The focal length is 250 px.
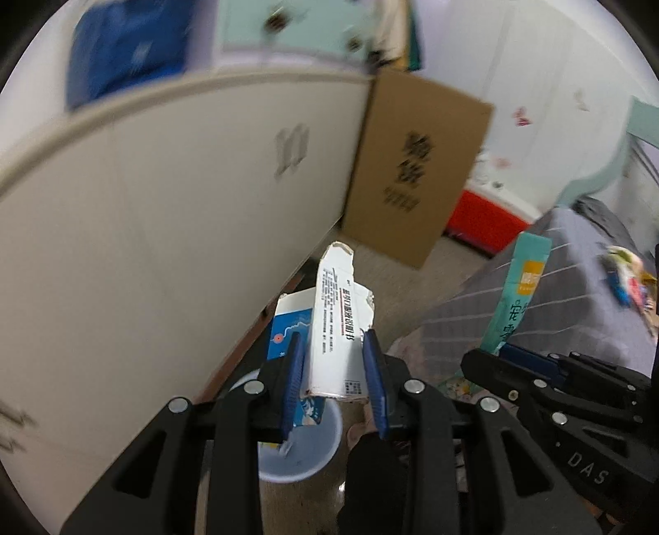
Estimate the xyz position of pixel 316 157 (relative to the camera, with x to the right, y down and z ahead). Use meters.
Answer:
(-0.040, -0.335, 0.666)

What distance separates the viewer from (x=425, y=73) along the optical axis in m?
1.058

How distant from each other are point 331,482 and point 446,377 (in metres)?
0.471

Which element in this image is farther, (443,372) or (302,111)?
(302,111)

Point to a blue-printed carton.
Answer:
(288, 325)

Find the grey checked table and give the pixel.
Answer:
(577, 264)

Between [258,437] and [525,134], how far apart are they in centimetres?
178.0

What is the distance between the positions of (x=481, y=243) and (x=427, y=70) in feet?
3.561

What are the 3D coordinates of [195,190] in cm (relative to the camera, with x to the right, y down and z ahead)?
(-20.8, -13.0, 33.6)

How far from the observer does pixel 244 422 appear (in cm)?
6.3

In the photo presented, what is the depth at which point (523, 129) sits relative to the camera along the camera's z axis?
1.003 meters

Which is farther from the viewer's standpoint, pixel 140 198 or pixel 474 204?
pixel 474 204

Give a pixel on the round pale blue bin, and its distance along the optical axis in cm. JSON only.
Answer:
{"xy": [305, 449], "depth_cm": 55.5}

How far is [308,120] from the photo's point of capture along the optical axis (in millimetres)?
526

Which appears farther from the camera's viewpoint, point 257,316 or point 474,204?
point 474,204

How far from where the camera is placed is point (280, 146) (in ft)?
1.595

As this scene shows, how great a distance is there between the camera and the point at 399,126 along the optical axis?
79.5 centimetres

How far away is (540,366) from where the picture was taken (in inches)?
3.75

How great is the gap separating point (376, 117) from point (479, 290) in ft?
2.479

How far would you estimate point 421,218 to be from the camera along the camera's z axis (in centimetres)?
101.2

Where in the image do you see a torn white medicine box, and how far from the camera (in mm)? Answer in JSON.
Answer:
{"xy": [338, 329], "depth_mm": 131}
